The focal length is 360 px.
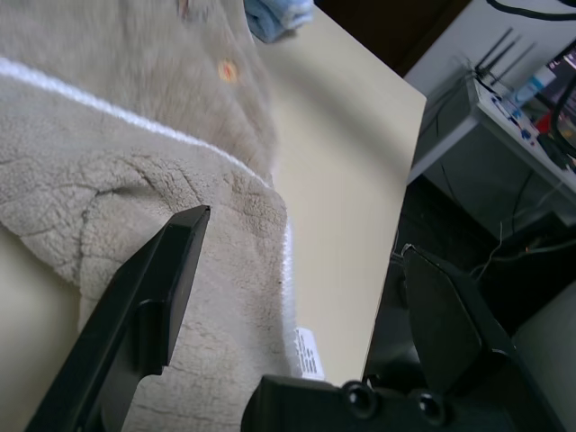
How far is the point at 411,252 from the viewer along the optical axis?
0.400 ft

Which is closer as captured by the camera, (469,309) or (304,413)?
(304,413)

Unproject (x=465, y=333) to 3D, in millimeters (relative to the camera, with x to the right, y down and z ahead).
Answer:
(44, 29, 88)

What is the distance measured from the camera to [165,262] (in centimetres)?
8.7

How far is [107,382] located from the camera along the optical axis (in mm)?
61

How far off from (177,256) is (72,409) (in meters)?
0.04

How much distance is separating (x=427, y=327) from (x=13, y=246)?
0.18 metres

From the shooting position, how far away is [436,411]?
0.199 feet

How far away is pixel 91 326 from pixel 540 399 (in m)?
0.09

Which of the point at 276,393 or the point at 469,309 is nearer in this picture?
the point at 276,393

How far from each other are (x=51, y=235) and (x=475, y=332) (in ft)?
0.50

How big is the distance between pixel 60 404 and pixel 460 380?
86 millimetres

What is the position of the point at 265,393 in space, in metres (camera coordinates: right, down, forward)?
(-0.004, 0.030, 0.060)

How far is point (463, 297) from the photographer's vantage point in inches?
3.69

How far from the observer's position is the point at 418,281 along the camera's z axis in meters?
0.12

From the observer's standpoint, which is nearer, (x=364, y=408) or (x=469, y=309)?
(x=364, y=408)

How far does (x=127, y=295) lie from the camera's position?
0.07 metres

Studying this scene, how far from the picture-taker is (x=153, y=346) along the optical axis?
0.267ft

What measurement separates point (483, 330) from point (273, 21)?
0.43 meters

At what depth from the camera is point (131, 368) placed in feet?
0.24

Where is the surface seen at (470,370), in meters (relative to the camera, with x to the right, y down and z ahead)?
(0.044, 0.037, 0.085)
